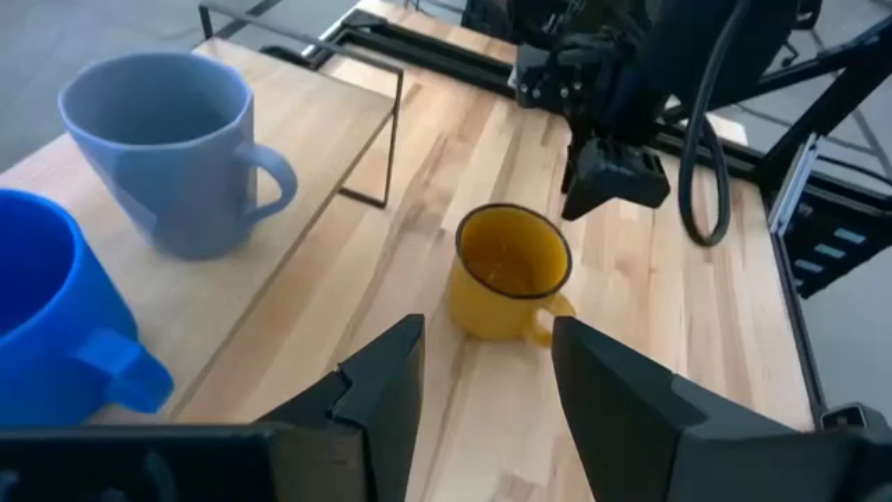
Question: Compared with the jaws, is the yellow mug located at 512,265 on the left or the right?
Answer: right

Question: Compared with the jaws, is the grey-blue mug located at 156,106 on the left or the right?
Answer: left

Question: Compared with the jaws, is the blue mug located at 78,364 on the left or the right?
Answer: left

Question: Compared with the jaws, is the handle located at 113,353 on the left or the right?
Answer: left

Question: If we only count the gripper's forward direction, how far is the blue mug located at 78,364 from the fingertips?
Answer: 5.6 cm

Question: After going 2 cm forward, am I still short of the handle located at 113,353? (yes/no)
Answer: yes

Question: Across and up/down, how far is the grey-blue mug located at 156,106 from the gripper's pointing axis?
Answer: 18.0 cm left, then 4.8 cm up

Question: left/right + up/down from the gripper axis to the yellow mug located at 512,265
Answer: 5.9 cm right, then 13.2 cm down

